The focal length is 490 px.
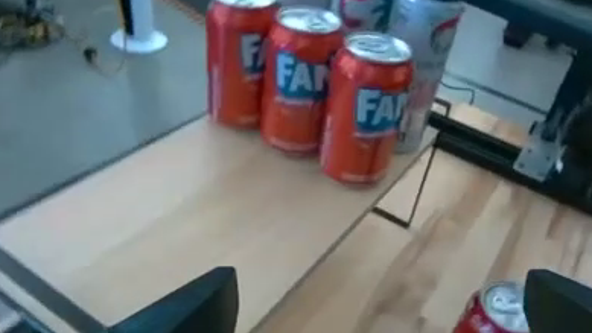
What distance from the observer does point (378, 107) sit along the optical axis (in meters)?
0.39

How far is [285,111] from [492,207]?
387mm

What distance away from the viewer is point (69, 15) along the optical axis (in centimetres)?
296.0

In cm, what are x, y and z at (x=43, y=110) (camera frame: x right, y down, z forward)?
(-106.9, -23.5, 220.9)

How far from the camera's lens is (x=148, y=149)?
0.45 m

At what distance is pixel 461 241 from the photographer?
614 millimetres

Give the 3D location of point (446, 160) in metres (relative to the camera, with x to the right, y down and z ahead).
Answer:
(0.236, -0.009, 0.755)

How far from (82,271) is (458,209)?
0.49m

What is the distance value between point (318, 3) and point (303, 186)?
0.18m

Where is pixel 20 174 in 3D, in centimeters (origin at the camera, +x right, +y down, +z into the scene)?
(-99.7, 3.2, 187.5)

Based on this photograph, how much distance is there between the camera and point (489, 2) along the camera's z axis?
105.5cm

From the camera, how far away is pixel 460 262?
58.3 cm

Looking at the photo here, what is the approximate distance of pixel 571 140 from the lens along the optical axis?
0.65 meters

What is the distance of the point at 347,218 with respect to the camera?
410 millimetres

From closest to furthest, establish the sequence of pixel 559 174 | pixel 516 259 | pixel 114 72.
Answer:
pixel 516 259 → pixel 559 174 → pixel 114 72

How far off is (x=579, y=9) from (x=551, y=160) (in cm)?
41.9

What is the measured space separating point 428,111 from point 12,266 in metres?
0.36

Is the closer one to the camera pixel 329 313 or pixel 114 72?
pixel 329 313

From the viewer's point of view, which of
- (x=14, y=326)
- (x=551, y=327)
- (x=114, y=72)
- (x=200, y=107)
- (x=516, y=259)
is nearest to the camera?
(x=551, y=327)

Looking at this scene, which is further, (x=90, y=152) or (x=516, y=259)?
(x=90, y=152)

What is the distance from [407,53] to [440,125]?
17.58 inches

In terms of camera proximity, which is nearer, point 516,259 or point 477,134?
point 516,259

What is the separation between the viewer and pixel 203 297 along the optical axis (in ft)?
0.29
